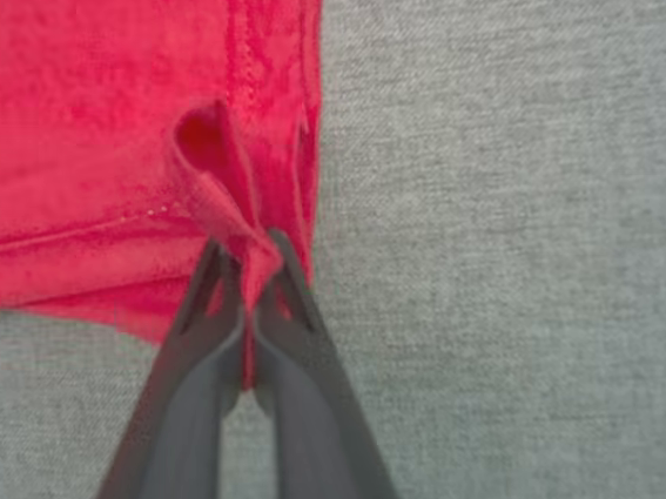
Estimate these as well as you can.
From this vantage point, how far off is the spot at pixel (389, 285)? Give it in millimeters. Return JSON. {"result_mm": 119}
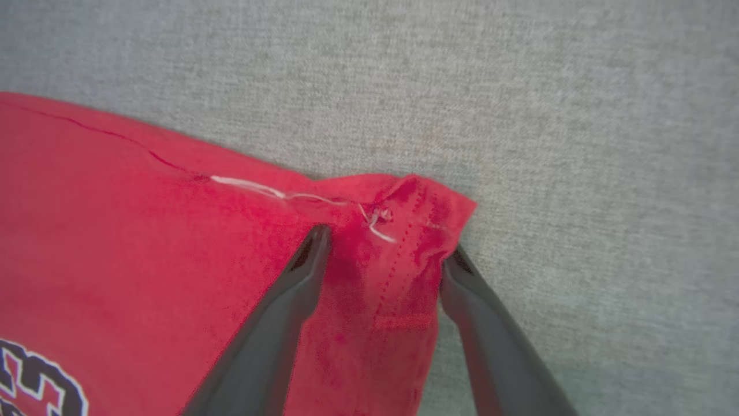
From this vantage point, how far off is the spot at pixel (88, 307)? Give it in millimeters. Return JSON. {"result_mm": 125}
